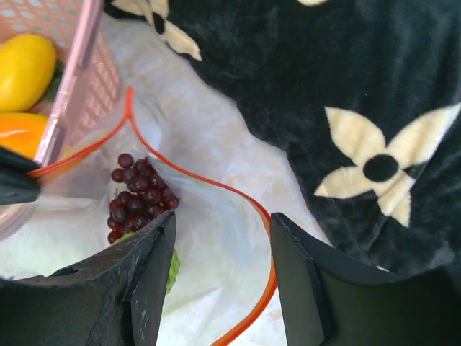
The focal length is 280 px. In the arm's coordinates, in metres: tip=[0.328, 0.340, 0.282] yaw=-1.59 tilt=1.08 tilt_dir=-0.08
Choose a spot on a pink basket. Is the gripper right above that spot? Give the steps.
Pink basket: at (55, 23)
Where the gripper would land: (204, 226)
Error right in the image ≈ -0.205 m
Error up in the image ≈ 0.258 m
Image right, in the arm's axes = (cos(yaw), sin(yaw)) = (cos(-1.59), sin(-1.59)) = (-0.019, -1.000)
Image up, in the arm's axes = (-sin(yaw), cos(yaw)) = (1.000, -0.019)
Move = error right × image right + error up × image up = -0.205 × (-0.019, -1.000) + 0.258 × (1.000, -0.019) = (0.262, 0.200) m
New position = tip + move = (0.328, 0.340) + (0.262, 0.200) = (0.590, 0.540) m
Length of the move = √(0.262² + 0.200²) = 0.330 m
Lined up (within 0.02 m)? 0.330 ≥ 0.02, so no
